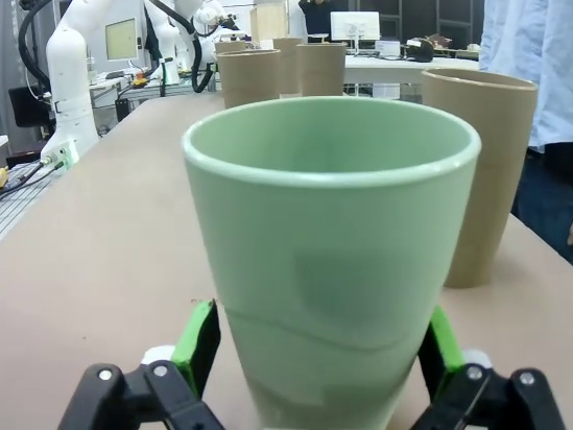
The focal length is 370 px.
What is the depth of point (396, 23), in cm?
612.6
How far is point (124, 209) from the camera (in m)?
0.423
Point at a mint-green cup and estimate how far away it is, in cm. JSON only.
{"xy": [331, 199], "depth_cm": 6.4}
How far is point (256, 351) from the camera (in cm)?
9.5
